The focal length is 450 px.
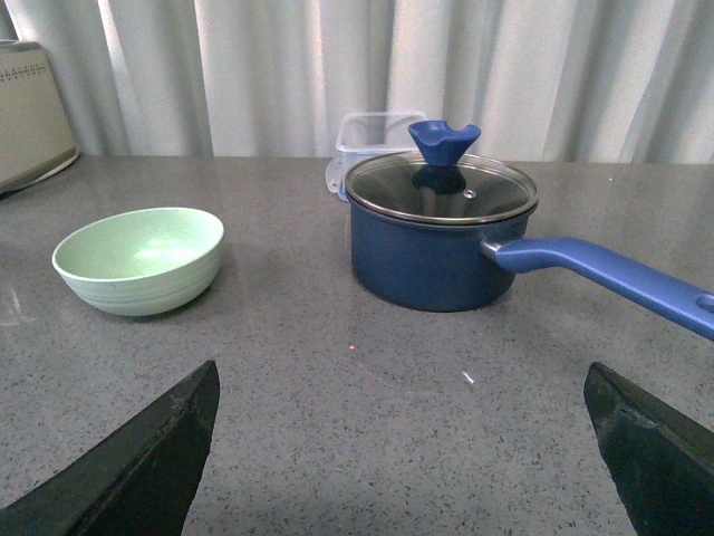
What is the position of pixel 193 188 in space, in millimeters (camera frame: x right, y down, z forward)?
(-241, -125, 651)

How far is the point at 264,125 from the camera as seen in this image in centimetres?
77.9

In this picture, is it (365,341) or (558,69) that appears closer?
(365,341)

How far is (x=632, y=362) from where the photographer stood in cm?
33.3

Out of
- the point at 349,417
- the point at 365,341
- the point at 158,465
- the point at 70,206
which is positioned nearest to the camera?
the point at 158,465

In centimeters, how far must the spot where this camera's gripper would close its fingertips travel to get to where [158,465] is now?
5.0

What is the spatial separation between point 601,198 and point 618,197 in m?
0.027

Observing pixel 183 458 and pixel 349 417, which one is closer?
pixel 183 458

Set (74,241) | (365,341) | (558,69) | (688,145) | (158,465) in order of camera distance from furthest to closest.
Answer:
(688,145) → (558,69) → (74,241) → (365,341) → (158,465)

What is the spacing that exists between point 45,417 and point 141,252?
0.187m

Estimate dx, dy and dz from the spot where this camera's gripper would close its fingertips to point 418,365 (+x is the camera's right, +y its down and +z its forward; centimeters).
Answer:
(3.8, 4.6, 22.9)

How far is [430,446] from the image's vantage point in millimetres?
269

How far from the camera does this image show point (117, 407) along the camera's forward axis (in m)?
0.295

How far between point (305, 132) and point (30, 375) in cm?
58.5

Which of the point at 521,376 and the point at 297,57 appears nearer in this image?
the point at 521,376

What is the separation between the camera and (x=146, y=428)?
75 millimetres

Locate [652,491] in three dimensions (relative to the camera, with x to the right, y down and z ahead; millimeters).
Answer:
(54, 40, 80)

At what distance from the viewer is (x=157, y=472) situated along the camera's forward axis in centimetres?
7.4

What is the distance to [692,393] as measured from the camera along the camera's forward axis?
1.004ft

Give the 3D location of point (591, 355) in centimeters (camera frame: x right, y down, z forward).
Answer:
(18.0, 6.3, 33.9)

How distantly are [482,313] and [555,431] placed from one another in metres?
0.127

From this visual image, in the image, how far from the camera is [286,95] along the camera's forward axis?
757mm

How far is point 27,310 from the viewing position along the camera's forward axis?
15.23 inches

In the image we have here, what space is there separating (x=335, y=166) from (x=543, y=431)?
502 millimetres

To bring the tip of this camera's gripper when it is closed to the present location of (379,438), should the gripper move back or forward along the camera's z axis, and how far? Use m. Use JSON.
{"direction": "forward", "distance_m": 0.173}

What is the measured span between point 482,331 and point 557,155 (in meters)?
0.540

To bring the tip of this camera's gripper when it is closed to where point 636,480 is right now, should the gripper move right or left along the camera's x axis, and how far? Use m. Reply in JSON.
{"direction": "right", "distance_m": 0.045}
